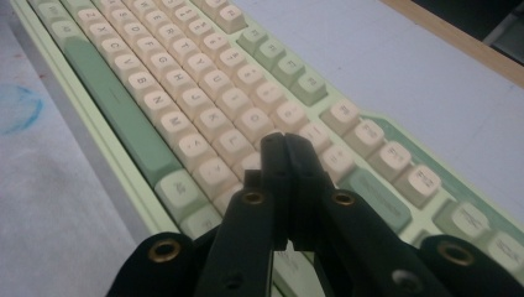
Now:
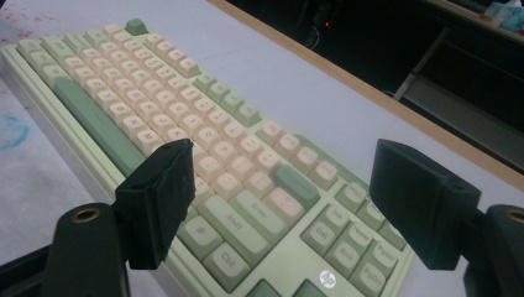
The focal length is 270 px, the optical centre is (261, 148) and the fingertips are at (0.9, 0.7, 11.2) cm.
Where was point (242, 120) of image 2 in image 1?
[302, 96]
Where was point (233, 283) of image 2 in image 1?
out of view
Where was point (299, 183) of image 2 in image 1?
[382, 198]
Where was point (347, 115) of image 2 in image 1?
[442, 82]
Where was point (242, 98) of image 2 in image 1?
[303, 63]
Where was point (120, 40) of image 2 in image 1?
out of view
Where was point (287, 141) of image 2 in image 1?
[365, 131]
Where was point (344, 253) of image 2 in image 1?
out of view
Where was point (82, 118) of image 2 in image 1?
[95, 94]
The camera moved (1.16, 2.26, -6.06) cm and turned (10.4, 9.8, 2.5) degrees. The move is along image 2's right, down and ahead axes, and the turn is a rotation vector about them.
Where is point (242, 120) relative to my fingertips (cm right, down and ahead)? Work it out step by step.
Match in image 1: (302, 96)
Lens distortion: small
With the camera's turn undone = (302, 96) rotated by (-10.4, -9.8, -2.5) degrees = (254, 145)
Parallax in y = 145 - 120 = 25 px
Pixels from centre = 145 - 148 = -3 px
Depth = (focal length * move down - pixels from centre * move ahead) / parallax = (270 * 2.26 - (-3) * (-6.06)) / 25 = (610.2 - 18.18) / 25 = 592.02 / 25 = 23.7 cm
Right of the camera = (x - centre x) * depth / focal length = (242 - 261) * 23.7 / 270 = -1.7 cm
Down from the camera = (y - centre y) * depth / focal length = (120 - 148) * 23.7 / 270 = -2.5 cm
Offset = (right, down, depth) - fingertips = (-1.7, -2.5, 23.7) - (0.9, 0.7, 11.2) = (-2.6, -3.2, 12.5) cm
Between the fingers? no
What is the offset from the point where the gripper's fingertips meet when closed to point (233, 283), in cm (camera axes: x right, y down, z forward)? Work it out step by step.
Match in image 1: out of view, so can't triangulate
Estimated depth ≈ 14.6 cm
Right of the camera = (x - centre x) * depth / focal length = (233 - 261) * 14.6 / 270 = -1.5 cm
Down from the camera = (y - centre y) * depth / focal length = (283 - 148) * 14.6 / 270 = 7.3 cm
Offset = (right, down, depth) - fingertips = (-1.5, 7.3, 14.6) - (0.9, 0.7, 11.2) = (-2.4, 6.6, 3.4) cm
Between the fingers? no
